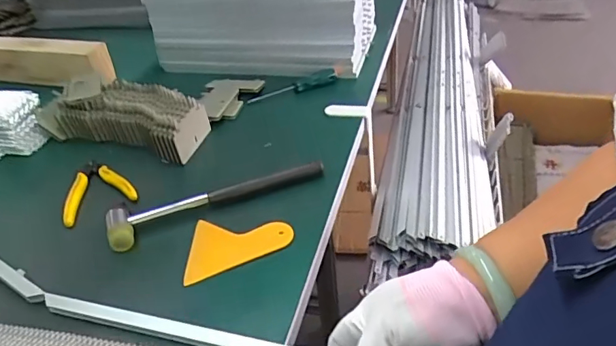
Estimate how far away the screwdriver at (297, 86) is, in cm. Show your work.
Edge pixels: (245, 103), (337, 72)
True size parallel to the image plane ≈ 14.6 cm
Size in pixels = √((337 - 245)² + (103 - 72)²) = 97 px
Focal length ≈ 490 px
Distance from the camera = focal length × true size / size in pixels = 490 × 14.6 / 97 = 73.8 cm
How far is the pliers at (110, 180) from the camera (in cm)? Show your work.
Edge pixels: (62, 219), (136, 189)
True size parallel to the image plane ≈ 9.5 cm
Size in pixels = √((136 - 62)² + (219 - 189)²) = 80 px
Distance from the camera = focal length × true size / size in pixels = 490 × 9.5 / 80 = 58.2 cm
